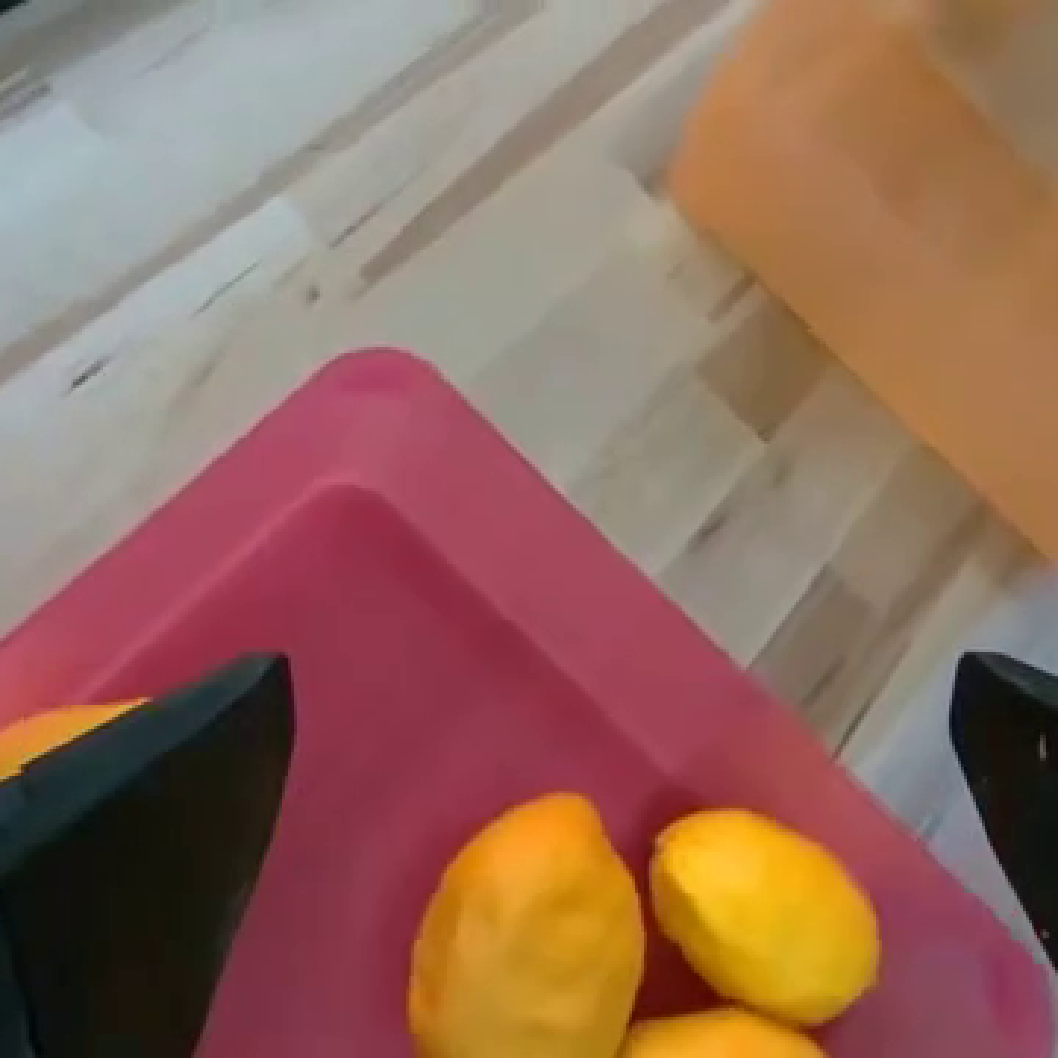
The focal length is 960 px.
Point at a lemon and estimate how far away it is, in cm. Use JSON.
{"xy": [759, 906], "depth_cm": 24.7}
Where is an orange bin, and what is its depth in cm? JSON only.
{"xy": [968, 166], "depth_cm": 42.1}
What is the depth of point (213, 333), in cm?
29.0
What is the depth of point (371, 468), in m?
0.286
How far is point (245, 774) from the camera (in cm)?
9.3
